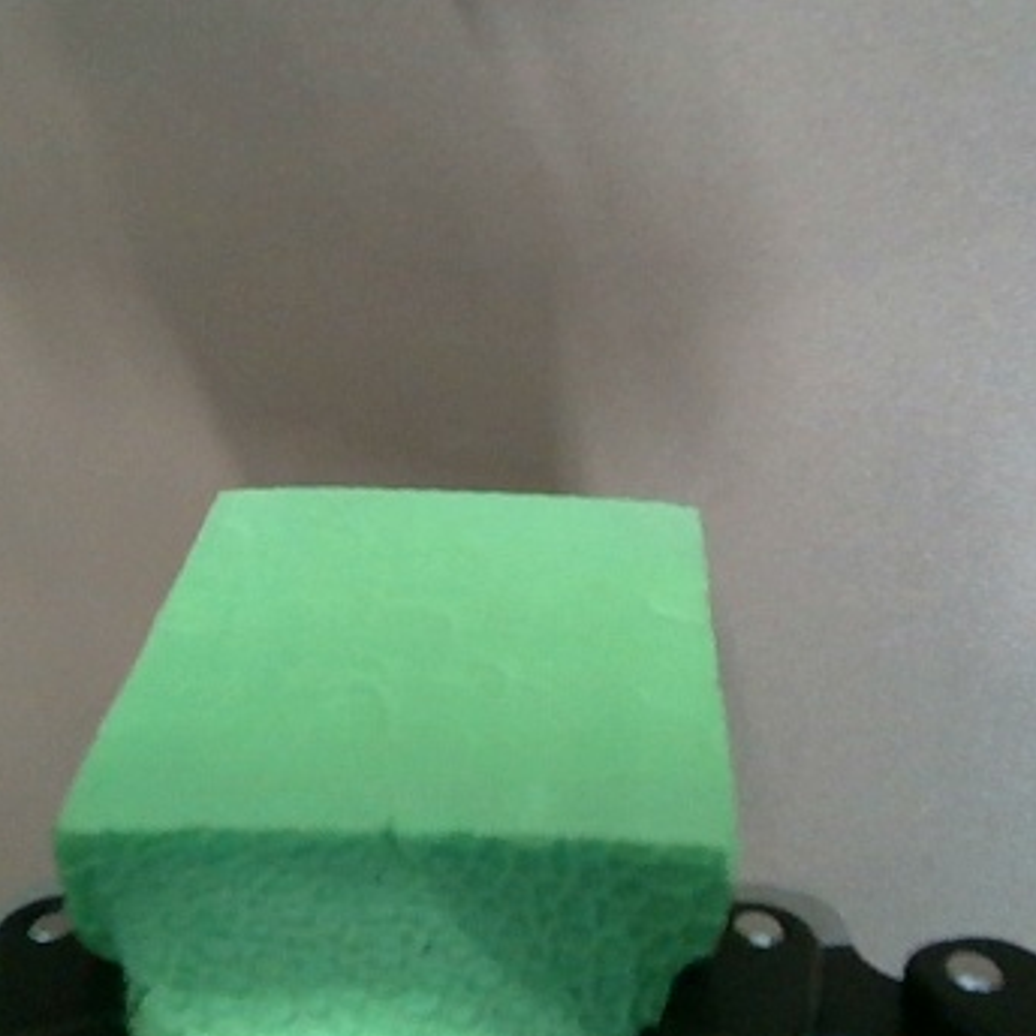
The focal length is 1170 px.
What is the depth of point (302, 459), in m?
0.225
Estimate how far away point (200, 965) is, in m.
0.104
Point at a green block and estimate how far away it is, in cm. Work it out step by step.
Pixel: (399, 829)
Edges: (64, 808), (733, 808)
Size in pixels = 733 - 64 = 669 px
True size ≈ 5.8 cm
Depth = focal length * true size / size in pixels = 1170 * 5.8 / 669 = 10.1 cm
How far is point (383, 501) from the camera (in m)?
0.149
